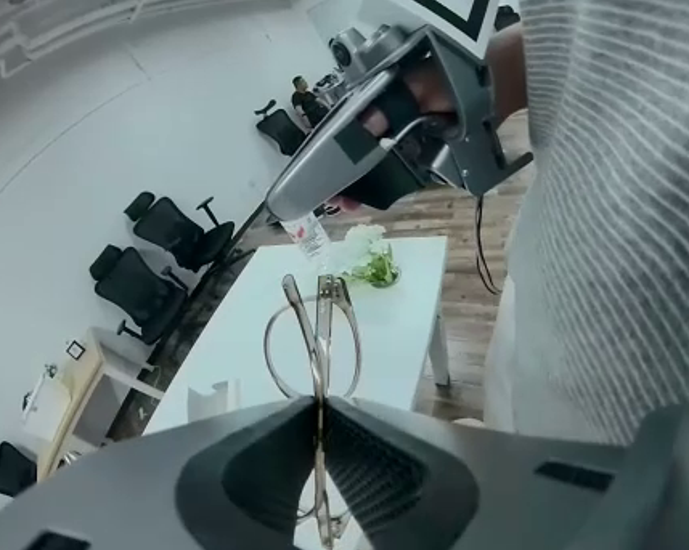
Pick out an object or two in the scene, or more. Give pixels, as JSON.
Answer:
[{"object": "folded thin-rimmed glasses", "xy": [315, 339]}]

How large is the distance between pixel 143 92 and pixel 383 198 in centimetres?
305.5

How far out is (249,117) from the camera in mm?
2729

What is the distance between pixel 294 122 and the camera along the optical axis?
3195 millimetres

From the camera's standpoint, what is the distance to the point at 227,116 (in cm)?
245.5

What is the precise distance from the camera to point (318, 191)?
0.148 meters

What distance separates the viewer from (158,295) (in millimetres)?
1735

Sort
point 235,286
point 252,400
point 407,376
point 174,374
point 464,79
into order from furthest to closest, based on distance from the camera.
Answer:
point 174,374, point 235,286, point 252,400, point 407,376, point 464,79

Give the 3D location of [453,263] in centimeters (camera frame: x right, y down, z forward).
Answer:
(61.5, -6.3, 132.6)

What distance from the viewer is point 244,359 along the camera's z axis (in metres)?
0.496

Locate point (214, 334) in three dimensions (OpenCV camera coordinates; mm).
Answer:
(-352, 164, 592)

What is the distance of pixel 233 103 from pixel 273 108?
2.242ft

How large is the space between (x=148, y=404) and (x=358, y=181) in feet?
8.260

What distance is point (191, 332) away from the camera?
6.412 ft

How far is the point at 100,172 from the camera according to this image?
142.2cm

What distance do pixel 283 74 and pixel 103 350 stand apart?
14.365ft

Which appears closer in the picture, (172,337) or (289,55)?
(172,337)

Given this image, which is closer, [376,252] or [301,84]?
[376,252]
